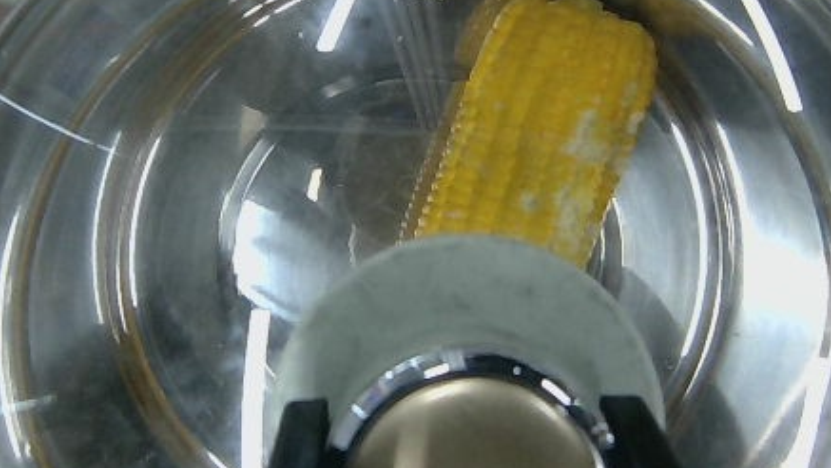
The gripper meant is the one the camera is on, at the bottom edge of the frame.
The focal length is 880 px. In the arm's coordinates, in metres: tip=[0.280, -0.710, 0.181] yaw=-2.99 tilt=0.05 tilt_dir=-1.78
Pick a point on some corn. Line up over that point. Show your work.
Corn: pixel (546, 128)
Where the gripper would land: (464, 452)
Gap right in the picture ≈ 0.031 m
Gap up in the picture ≈ 0.054 m
Picture right, in the arm's axes = (cos(yaw), sin(yaw)) = (cos(-2.99), sin(-2.99)) = (-0.989, -0.151)
Picture up, in the arm's axes = (-sin(yaw), cos(yaw)) = (0.151, -0.989)
Move = gap right · picture right + gap up · picture up = 0.031 · (-0.989, -0.151) + 0.054 · (0.151, -0.989) = (-0.023, -0.058) m
Target = tip + move = (0.280, -0.710) + (-0.023, -0.058) = (0.257, -0.768) m
Length of the move = √((-0.023)² + (-0.058)²) = 0.062 m
Lined up before moving (within 0.02 m)? 0.062 ≥ 0.02, so no
